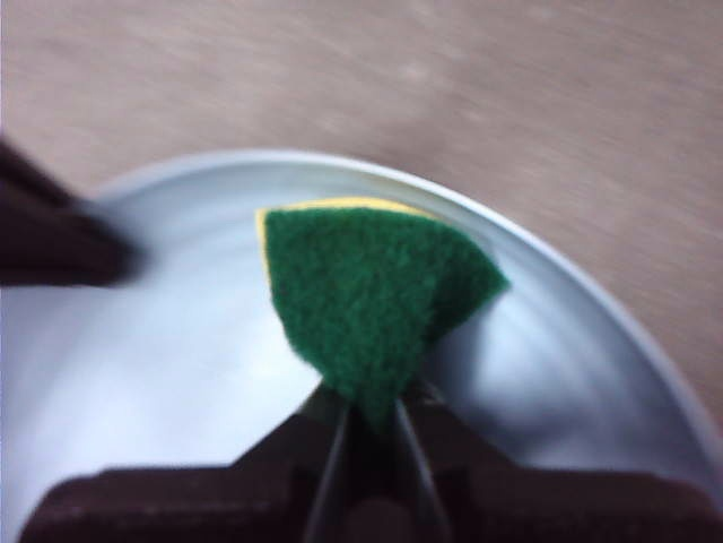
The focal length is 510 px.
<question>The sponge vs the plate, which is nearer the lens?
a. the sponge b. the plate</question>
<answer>a.</answer>
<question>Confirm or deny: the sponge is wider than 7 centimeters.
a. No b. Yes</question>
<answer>a.</answer>
